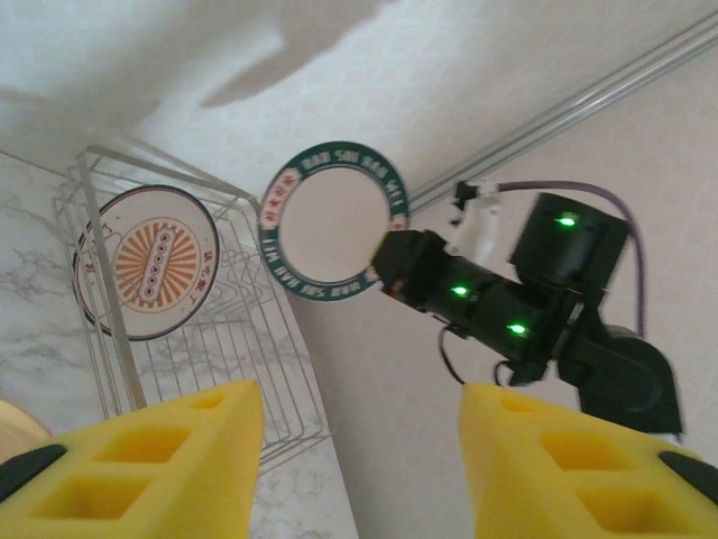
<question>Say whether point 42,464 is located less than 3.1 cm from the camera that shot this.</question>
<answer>no</answer>
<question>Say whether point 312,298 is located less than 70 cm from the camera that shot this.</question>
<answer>yes</answer>
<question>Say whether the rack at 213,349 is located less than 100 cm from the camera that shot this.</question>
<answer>yes</answer>
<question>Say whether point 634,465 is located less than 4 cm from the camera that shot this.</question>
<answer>no</answer>
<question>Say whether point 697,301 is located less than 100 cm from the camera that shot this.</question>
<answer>yes</answer>
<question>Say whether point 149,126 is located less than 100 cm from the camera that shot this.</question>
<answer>yes</answer>
